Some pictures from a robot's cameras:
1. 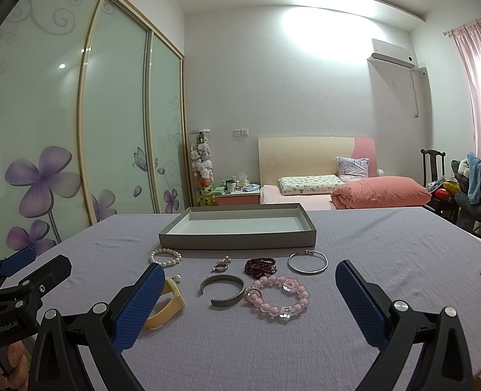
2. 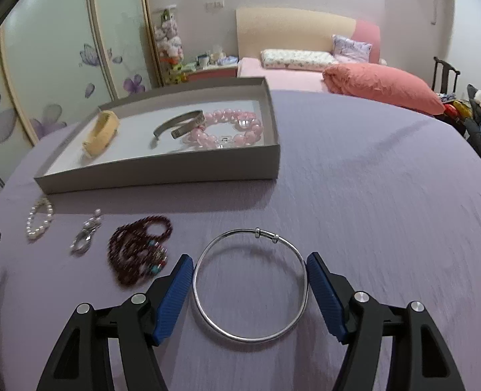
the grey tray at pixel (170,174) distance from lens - 6.7 inches
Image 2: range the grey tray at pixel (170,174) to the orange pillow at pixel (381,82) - 44.1 inches
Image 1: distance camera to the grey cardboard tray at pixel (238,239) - 15.3 inches
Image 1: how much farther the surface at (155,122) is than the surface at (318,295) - 58.1 inches
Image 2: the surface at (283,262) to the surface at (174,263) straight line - 2.9 inches
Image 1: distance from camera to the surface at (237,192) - 85.6 inches
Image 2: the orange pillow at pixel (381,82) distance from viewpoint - 29.7 inches
